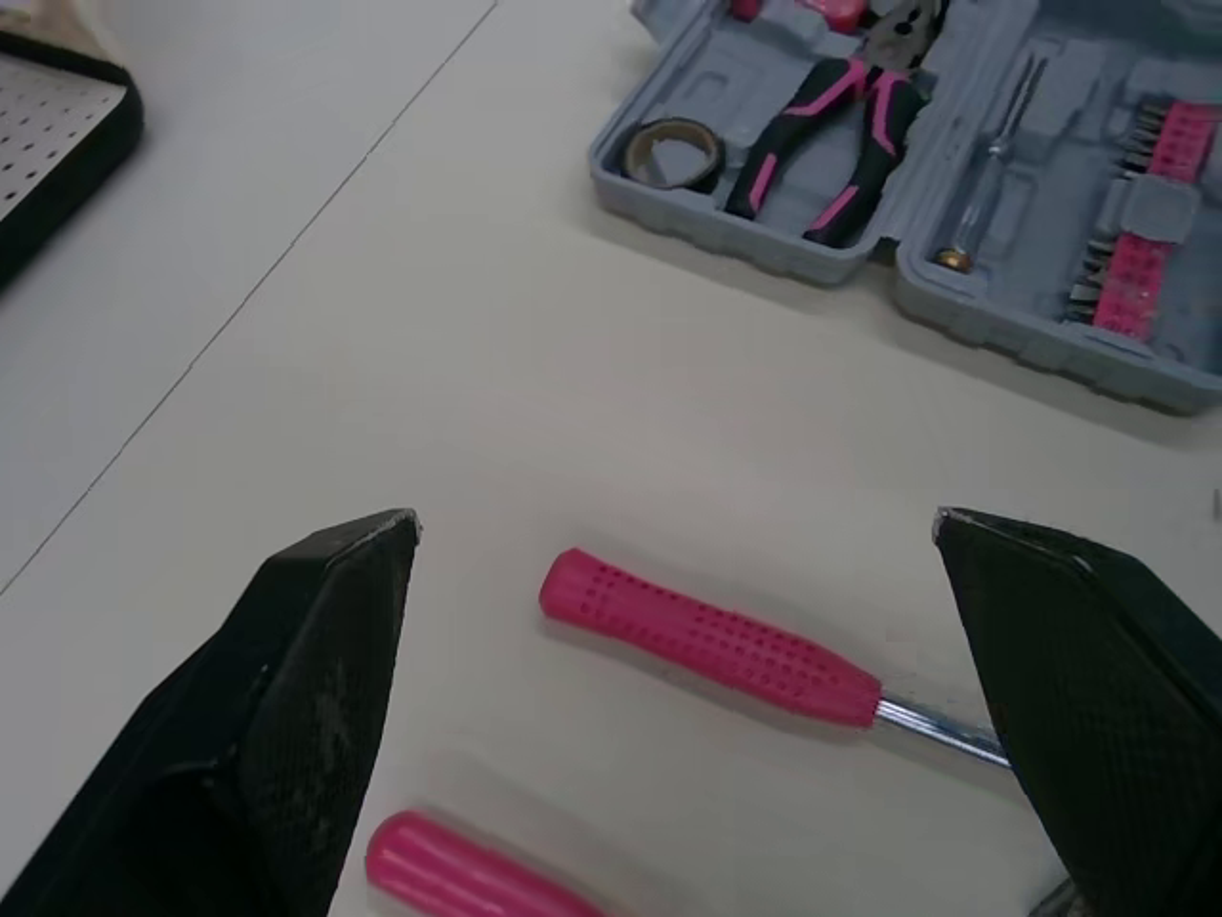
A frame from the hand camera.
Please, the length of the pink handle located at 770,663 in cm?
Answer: Roughly 9.9 centimetres.
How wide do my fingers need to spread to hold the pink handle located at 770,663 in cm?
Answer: It measures about 1.9 centimetres.
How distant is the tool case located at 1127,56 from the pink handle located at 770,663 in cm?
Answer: I get 30.1 centimetres.
